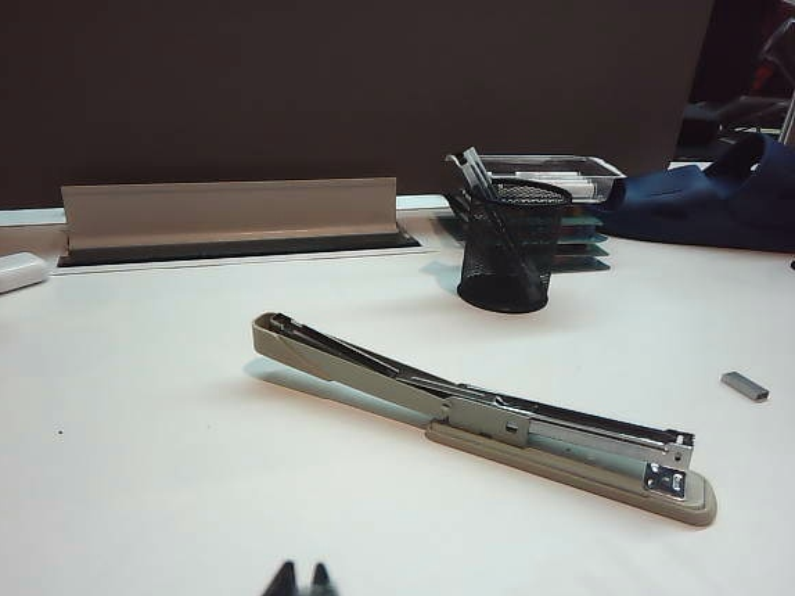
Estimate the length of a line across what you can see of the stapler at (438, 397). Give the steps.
Actual size ~ 28.8 cm
Opposite edges: (252, 337), (710, 485)
Size in the image = sqrt((710 - 252)**2 + (485 - 337)**2) = 481 px
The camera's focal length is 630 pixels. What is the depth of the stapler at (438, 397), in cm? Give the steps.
Distance = focal length * actual size / size in the image = 630 * 28.8 / 481 = 37.7 cm
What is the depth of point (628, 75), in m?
0.81
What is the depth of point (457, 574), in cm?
30.0
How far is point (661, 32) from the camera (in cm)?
79.5
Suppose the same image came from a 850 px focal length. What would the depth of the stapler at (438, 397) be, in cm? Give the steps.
Distance = focal length * actual size / size in the image = 850 * 28.8 / 481 = 50.9 cm
